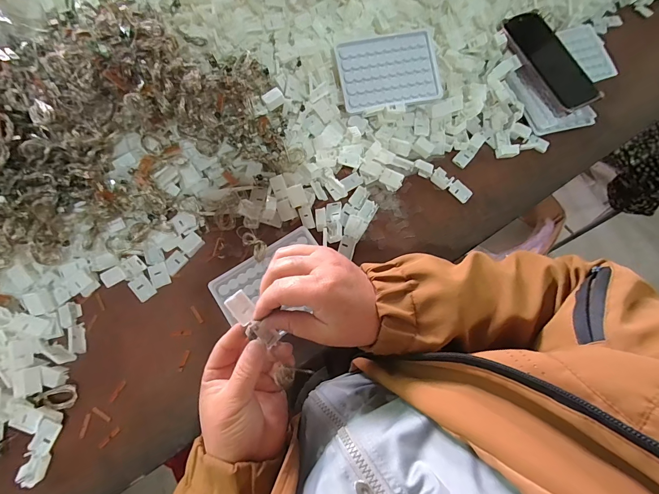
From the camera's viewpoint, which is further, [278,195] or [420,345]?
[278,195]

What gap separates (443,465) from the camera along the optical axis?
21.8 cm

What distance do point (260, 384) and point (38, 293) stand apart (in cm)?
25.6

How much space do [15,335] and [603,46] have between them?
856 mm

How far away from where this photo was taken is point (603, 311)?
24.1cm

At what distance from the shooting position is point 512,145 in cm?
45.6

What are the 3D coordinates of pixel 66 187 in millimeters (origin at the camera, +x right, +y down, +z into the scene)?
(-279, -63, 355)

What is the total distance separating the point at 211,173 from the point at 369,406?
322 millimetres

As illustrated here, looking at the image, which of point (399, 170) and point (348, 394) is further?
point (399, 170)

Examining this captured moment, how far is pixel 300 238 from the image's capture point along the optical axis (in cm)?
40.0

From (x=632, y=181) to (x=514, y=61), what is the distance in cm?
61.2

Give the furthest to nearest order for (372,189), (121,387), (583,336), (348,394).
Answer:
(372,189) → (121,387) → (348,394) → (583,336)

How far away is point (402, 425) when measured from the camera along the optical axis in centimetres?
23.7

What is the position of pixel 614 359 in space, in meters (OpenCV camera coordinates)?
(0.161, 0.064, 0.189)

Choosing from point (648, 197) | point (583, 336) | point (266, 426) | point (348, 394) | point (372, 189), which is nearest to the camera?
point (583, 336)

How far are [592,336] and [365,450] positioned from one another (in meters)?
0.179

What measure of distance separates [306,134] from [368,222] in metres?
0.140

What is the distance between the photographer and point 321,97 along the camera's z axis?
0.429 meters

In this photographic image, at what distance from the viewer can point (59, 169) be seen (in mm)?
342

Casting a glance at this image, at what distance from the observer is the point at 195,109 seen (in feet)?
1.233

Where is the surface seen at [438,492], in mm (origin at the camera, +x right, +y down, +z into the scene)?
(65, 147, 201)

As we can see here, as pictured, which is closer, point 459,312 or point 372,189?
point 459,312

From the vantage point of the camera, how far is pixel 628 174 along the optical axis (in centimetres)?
83.4
